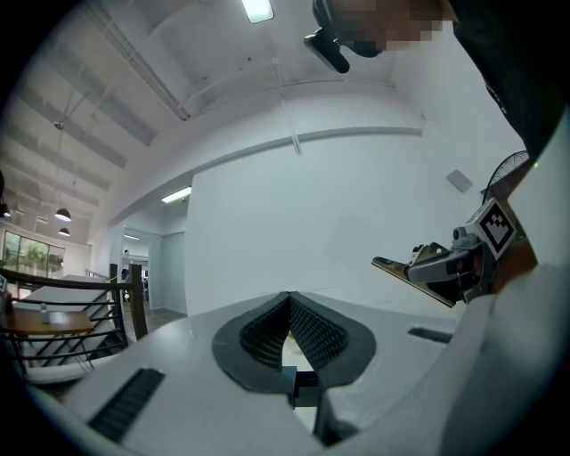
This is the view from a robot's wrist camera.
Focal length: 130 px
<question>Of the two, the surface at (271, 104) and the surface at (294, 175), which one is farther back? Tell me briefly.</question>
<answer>The surface at (271, 104) lies farther out.</answer>
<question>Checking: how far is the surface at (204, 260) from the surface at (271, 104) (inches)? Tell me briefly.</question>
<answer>Straight line: 65.6in.</answer>
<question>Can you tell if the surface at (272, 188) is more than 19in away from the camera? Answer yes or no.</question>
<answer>Yes</answer>
